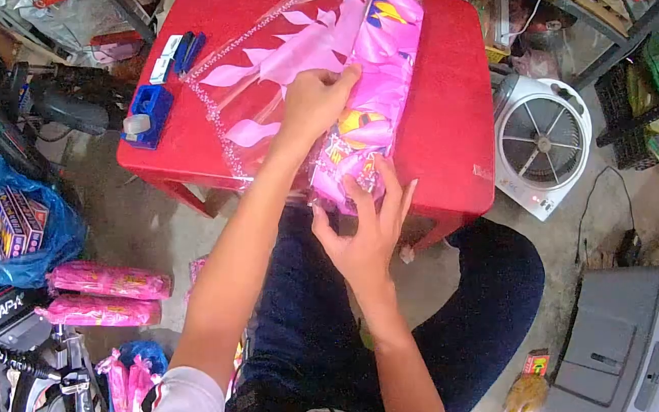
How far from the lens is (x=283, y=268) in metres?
0.606

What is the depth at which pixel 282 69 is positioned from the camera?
0.433m

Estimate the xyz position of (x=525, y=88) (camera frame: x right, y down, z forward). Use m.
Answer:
(0.549, -0.319, 0.691)

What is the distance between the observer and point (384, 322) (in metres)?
0.376

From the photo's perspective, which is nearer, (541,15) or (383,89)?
(383,89)

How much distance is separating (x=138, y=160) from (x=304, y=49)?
12.98 inches

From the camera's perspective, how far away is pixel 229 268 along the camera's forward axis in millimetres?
322

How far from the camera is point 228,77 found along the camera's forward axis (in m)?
0.460

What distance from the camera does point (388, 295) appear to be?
1.294 feet

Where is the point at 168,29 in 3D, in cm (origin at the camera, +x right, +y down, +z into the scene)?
(-29.8, -34.7, 47.4)

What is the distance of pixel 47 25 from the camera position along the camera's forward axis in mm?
746

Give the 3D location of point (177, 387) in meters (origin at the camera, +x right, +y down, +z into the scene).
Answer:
(-0.134, 0.166, 0.225)

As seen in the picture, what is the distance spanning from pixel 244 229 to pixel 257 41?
0.350 m

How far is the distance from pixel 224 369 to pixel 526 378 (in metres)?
1.017

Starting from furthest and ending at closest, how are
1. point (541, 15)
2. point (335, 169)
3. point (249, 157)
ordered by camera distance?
1. point (541, 15)
2. point (249, 157)
3. point (335, 169)

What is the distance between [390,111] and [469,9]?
33.4 cm

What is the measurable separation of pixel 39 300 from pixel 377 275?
2.679 feet

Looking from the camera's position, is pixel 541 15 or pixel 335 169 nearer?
pixel 335 169

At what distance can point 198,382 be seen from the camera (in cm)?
24.1

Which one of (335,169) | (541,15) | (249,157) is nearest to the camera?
(335,169)

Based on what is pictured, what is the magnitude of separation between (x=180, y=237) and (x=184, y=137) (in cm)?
54.4

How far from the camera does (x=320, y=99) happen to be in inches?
13.52
